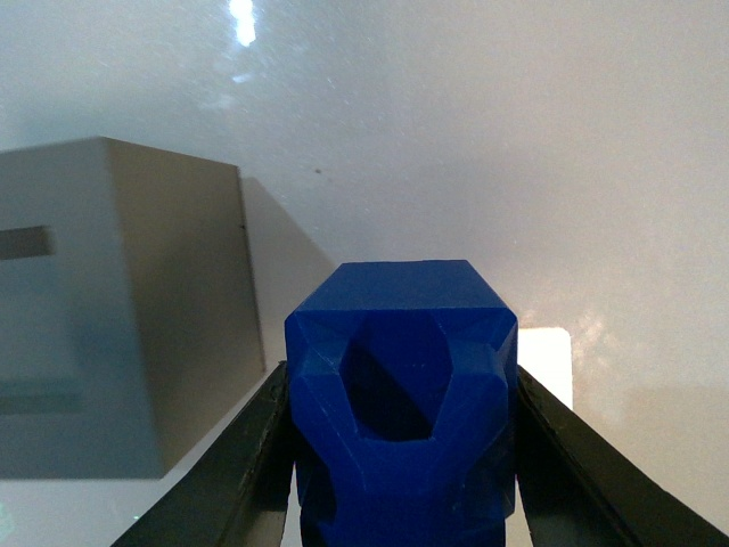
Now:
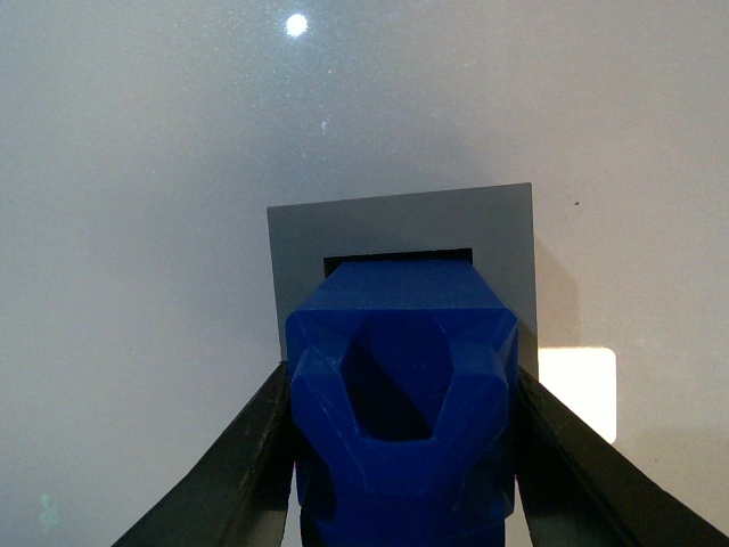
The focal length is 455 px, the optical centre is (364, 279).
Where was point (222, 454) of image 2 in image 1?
on the gripper
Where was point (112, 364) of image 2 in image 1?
out of view
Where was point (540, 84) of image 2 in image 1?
[286, 53]
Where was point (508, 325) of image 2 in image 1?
on the gripper
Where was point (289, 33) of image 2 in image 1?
out of view
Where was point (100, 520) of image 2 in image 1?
out of view
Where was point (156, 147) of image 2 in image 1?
out of view
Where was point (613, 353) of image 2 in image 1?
hidden
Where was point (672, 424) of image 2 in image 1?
hidden
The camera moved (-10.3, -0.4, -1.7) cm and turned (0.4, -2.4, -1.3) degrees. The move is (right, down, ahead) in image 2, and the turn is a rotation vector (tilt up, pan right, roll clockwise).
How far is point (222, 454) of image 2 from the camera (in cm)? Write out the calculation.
Same point in image 1: it moves with the camera, so can't triangulate
Estimated depth ≈ 7.0 cm
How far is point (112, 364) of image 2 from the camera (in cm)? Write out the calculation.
Same point in image 1: out of view, so can't triangulate
Estimated depth ≈ 26.4 cm
